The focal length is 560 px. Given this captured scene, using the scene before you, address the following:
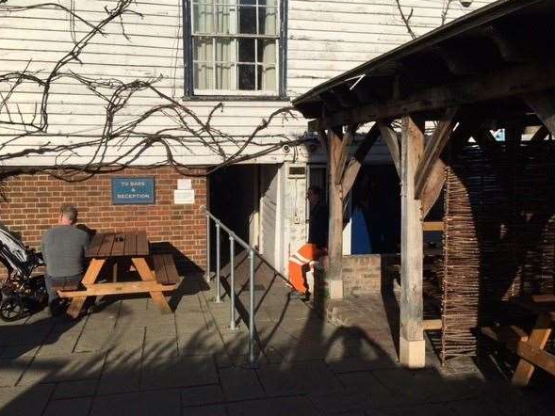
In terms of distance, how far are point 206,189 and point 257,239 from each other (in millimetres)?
2499

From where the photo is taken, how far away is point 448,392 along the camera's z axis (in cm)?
492

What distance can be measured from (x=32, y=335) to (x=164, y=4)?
502cm

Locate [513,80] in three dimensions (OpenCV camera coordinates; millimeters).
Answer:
(1536, -832, 3662)

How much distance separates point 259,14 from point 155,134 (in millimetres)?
2485

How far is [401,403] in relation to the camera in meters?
4.69

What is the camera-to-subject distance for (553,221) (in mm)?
5457

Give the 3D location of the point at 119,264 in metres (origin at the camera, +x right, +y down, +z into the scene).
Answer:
(-2.36, 0.85, 8.44)

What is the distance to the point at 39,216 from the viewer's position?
8497 mm

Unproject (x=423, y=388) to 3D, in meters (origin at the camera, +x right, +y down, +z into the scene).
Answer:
(1.29, 1.60, 4.99)

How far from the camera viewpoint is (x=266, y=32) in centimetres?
885

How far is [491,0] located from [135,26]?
5992 millimetres

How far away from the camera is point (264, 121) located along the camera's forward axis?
8.89 m

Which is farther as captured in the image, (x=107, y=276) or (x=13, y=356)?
(x=107, y=276)

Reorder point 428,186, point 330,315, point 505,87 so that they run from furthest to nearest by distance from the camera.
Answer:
1. point 330,315
2. point 428,186
3. point 505,87

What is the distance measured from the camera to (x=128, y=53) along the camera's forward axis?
838cm

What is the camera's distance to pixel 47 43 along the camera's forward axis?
8.12m

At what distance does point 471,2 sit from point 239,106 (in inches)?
169

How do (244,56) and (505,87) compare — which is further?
(244,56)

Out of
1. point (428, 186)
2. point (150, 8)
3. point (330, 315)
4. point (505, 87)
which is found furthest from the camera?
point (150, 8)

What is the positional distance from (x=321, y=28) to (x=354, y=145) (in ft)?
6.34

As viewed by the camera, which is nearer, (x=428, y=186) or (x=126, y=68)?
(x=428, y=186)

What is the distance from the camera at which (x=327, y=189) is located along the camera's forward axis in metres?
9.18
